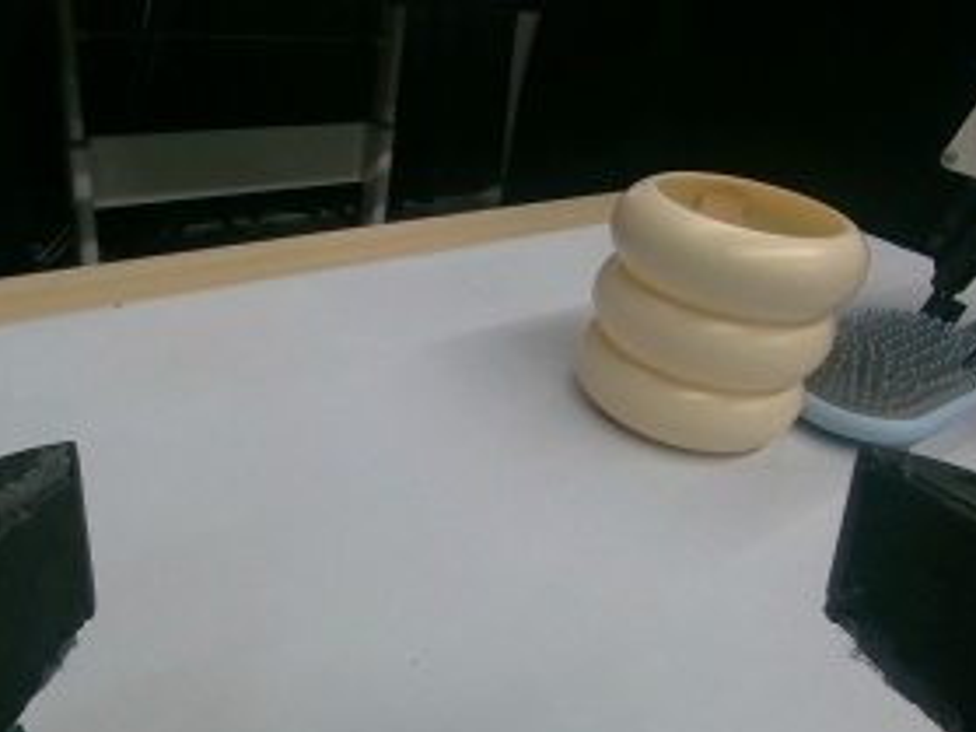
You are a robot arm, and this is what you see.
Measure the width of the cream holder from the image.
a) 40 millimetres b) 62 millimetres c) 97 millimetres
c
